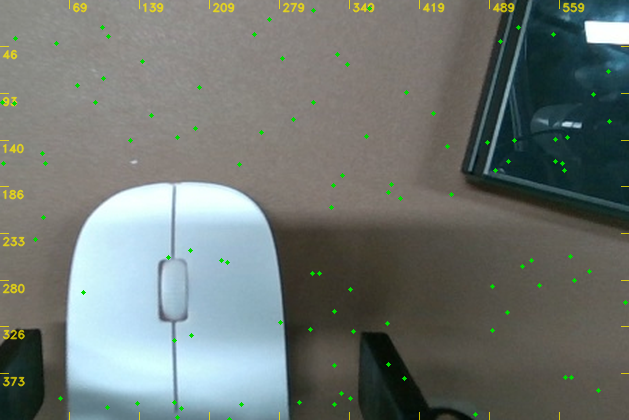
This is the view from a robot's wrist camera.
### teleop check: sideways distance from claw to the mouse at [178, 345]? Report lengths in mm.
4 millimetres left

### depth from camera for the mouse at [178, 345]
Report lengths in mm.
138 millimetres

